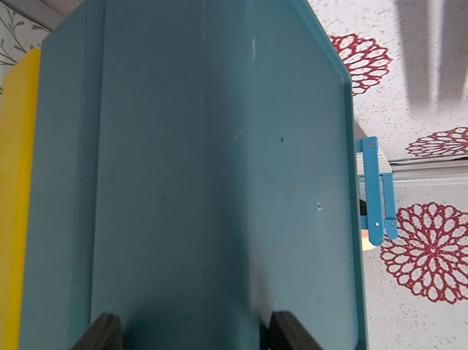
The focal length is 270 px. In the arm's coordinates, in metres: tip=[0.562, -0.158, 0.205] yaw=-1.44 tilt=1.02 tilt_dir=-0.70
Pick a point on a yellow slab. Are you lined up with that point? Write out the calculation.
Yellow slab: pixel (10, 225)
Where the gripper would land, going straight down: (202, 326)
Offset right in the image ≈ -0.021 m
Offset up in the image ≈ 0.029 m
Image right, in the arm's axes = (cos(yaw), sin(yaw)) = (cos(-1.44), sin(-1.44)) = (0.130, -0.991)
Image up, in the arm's axes = (-sin(yaw), cos(yaw)) = (0.991, 0.130)
Move = offset right × image right + offset up × image up = -0.021 × (0.130, -0.991) + 0.029 × (0.991, 0.130) = (0.026, 0.025) m
Goal = tip + move = (0.562, -0.158) + (0.026, 0.025) = (0.588, -0.133) m
Distance to move = √(0.026² + 0.025²) = 0.036 m
Lined up (within 0.02 m)? 0.036 ≥ 0.02, so no
